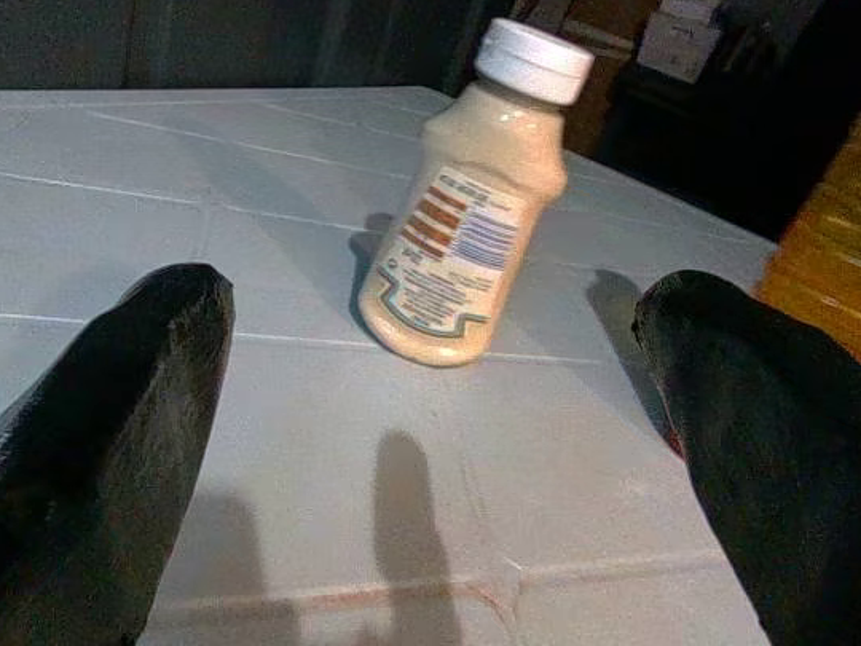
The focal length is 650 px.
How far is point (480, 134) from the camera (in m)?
0.227
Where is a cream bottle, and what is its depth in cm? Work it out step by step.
Pixel: (464, 241)
Opposite edges: (401, 354), (551, 35)
Apparent size = sqrt((551 - 401)^2 + (354 - 35)^2) = 353 px
True size ≈ 13.3 cm
Distance = focal length * true size / apparent size = 650 * 13.3 / 353 = 24.5 cm
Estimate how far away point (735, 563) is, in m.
0.077
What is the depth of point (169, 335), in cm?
7.4
